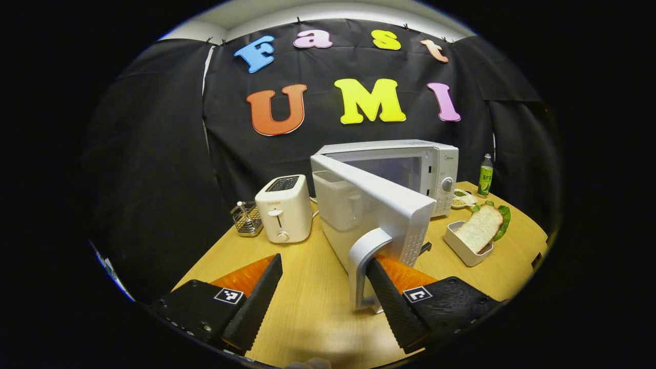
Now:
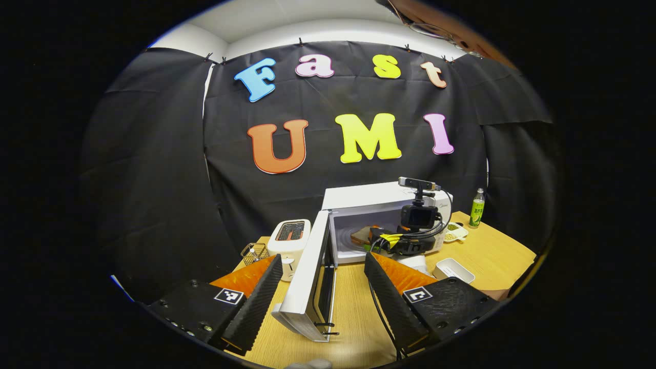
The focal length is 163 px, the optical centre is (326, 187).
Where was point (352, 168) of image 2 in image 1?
[353, 130]
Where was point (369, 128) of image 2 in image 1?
[370, 91]
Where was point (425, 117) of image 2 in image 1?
[429, 85]
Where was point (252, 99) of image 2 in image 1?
[251, 70]
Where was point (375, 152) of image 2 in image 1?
[377, 114]
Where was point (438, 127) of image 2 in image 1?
[443, 95]
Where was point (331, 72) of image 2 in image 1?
[329, 43]
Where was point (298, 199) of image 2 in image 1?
[296, 160]
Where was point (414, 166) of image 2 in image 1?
[420, 132]
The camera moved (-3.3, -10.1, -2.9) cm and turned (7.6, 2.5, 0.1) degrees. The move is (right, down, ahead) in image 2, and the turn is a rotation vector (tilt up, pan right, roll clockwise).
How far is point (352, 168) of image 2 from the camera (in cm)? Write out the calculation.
Same point in image 1: (353, 130)
Lens distortion: too large to triangulate
Estimated depth ≈ 79.2 cm
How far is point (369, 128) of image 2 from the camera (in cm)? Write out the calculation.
Same point in image 1: (370, 91)
Lens distortion: too large to triangulate
Estimated depth ≈ 77.2 cm
